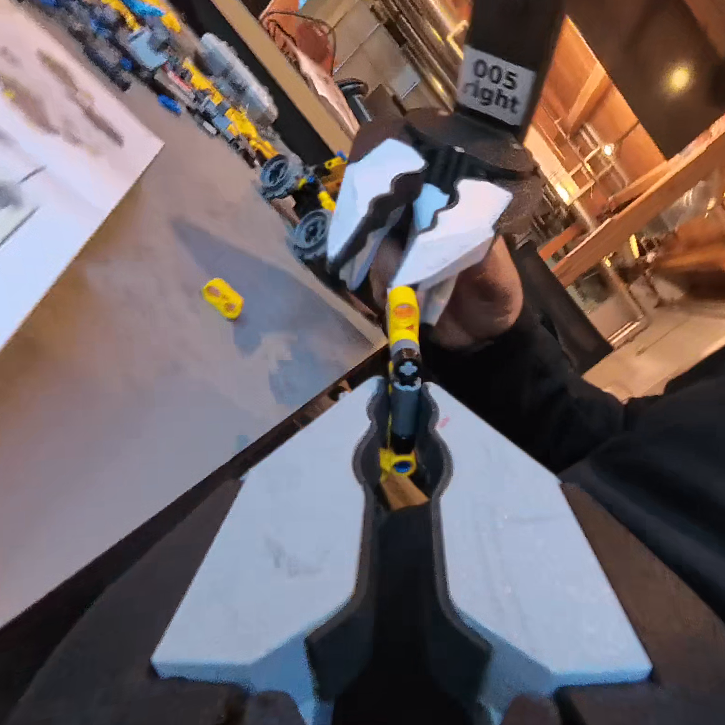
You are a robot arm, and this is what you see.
The depth of the point at x=516, y=429 is 0.363 meters.
In the depth comparison of the point at x=21, y=123 and the point at x=349, y=511, the closer one is the point at x=349, y=511.
The point at x=193, y=416 sits 0.141 meters from the camera.
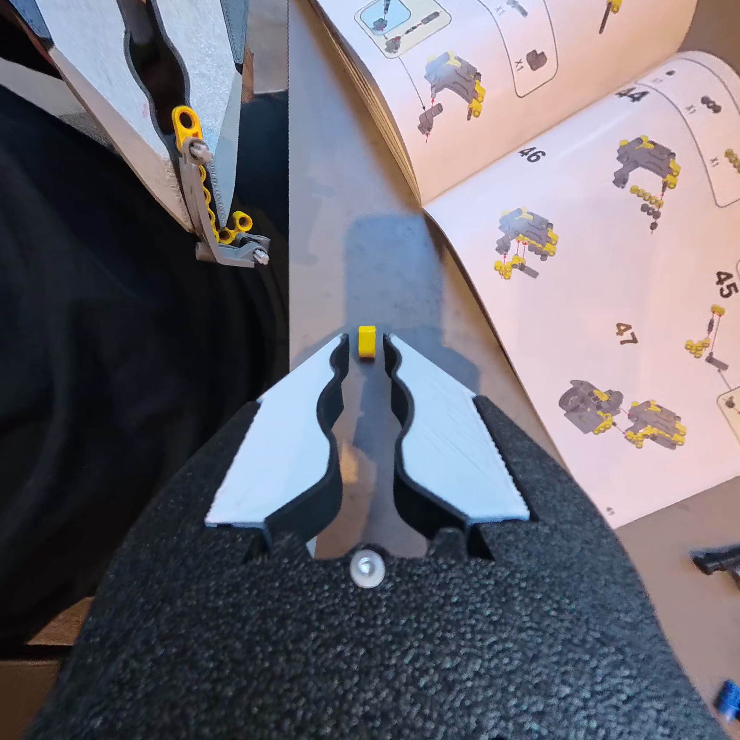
The depth of the point at x=353, y=653 is 0.043 meters.
In the depth comparison of the point at x=244, y=535 and the point at x=366, y=258, the closer one is the point at x=244, y=535.
The point at x=705, y=653 sits 0.146 meters from the camera.
